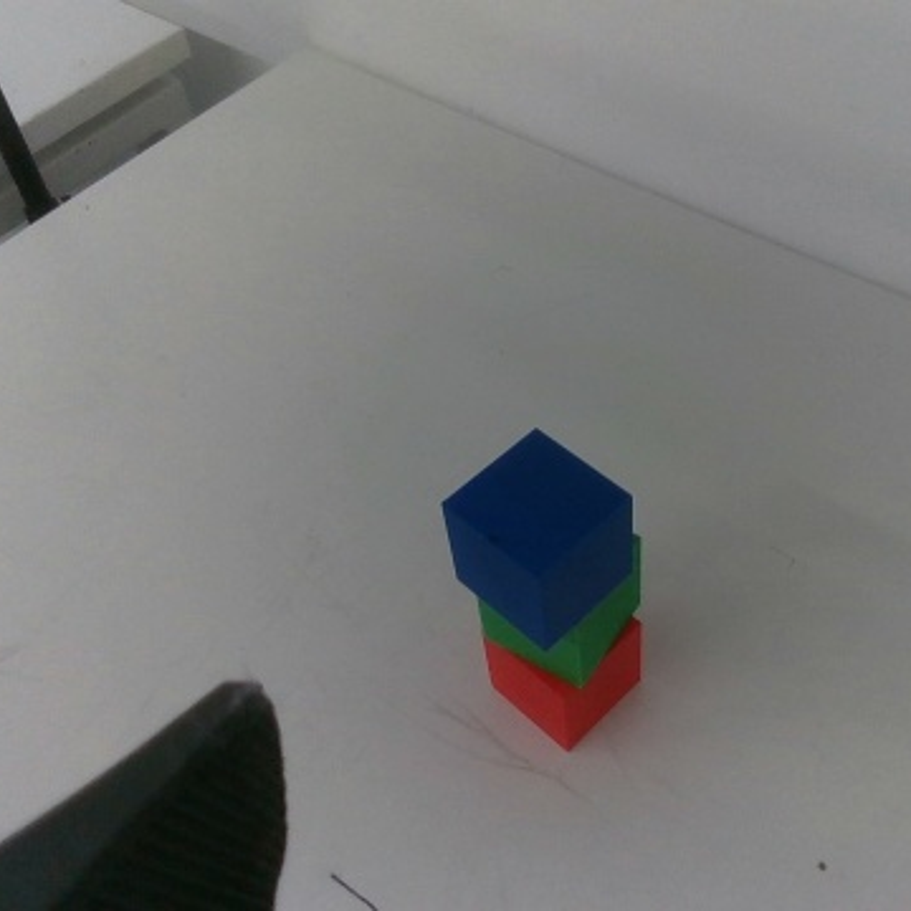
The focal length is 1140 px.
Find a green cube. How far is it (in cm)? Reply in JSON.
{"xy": [573, 659], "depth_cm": 46.6}
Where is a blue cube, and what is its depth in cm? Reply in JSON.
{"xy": [537, 517], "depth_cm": 42.3}
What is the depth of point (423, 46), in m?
0.82
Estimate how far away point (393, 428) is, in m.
0.64
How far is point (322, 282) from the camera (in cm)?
71.5
